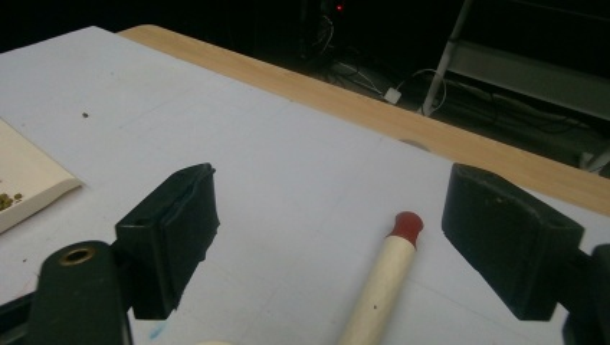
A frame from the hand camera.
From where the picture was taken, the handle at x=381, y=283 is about 19.5 cm away.
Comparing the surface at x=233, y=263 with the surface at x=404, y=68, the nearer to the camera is the surface at x=233, y=263.
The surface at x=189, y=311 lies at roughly 19.9 cm from the camera.
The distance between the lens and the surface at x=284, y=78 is 45.9 cm.
